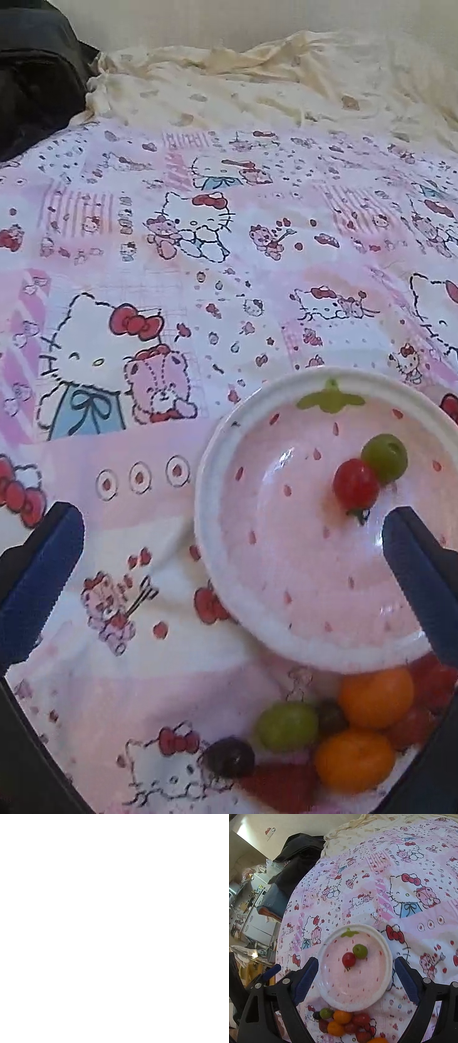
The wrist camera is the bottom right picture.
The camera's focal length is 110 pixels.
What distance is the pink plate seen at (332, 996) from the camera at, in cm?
22.0 cm from the camera.
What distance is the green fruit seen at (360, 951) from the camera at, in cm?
22.8 cm from the camera.
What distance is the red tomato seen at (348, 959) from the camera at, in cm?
23.3 cm from the camera.
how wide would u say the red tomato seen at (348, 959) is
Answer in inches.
I'd estimate 1.2 in.
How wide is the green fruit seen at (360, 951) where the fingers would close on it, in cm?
About 3.4 cm across.
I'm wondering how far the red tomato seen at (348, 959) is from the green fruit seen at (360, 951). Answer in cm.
Roughly 3.1 cm.
